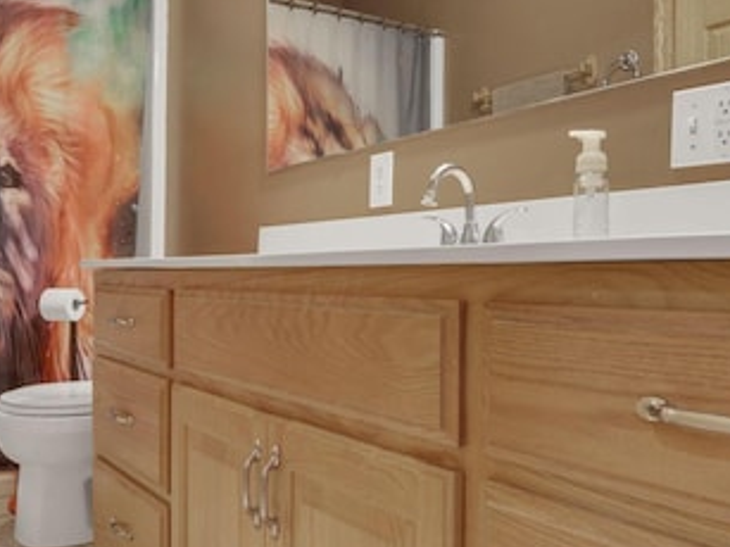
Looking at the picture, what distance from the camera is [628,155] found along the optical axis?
52.3 inches

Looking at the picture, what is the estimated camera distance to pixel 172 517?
140 cm

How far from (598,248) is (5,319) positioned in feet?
7.50

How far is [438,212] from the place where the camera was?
5.37 feet

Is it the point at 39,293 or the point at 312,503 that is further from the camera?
the point at 39,293

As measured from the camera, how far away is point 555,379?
0.73m

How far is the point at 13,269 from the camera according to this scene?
8.00 feet

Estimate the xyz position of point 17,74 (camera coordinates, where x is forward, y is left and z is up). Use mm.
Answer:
(2461, 1221, 697)

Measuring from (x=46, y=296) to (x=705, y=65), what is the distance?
2.03 meters

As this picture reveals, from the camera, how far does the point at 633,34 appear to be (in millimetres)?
1351

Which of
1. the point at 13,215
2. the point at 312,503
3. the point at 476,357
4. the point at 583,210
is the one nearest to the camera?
the point at 476,357

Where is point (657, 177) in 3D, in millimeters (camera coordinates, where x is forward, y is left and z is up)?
(1286, -470, 156)

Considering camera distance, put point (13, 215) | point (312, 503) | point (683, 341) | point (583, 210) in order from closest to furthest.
1. point (683, 341)
2. point (312, 503)
3. point (583, 210)
4. point (13, 215)

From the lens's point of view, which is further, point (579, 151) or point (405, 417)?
point (579, 151)

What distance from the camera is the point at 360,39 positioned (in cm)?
194

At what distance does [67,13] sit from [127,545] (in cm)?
193

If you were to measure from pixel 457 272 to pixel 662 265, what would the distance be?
0.23 metres

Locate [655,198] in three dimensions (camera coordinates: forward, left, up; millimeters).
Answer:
(1276, -463, 120)

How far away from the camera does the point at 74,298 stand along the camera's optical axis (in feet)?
7.96

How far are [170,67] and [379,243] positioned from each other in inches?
57.3

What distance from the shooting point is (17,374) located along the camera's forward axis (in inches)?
96.7

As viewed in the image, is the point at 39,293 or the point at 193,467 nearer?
the point at 193,467

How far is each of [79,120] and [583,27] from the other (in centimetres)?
186
